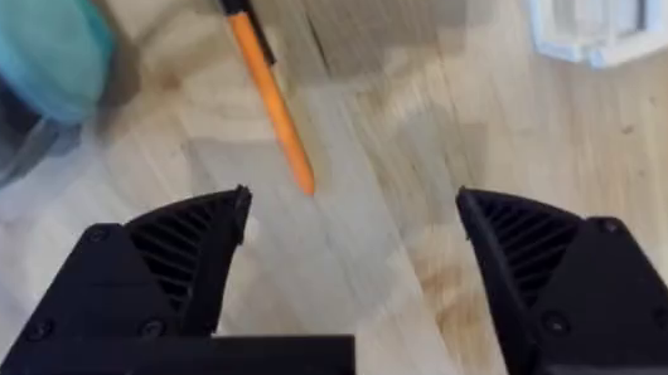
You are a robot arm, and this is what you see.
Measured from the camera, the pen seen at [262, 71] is 25.5 cm away.
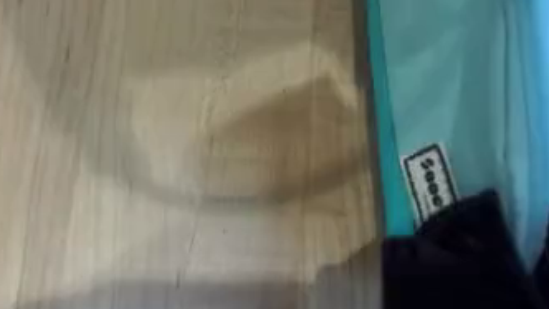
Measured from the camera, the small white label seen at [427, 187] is 20.0 cm away.
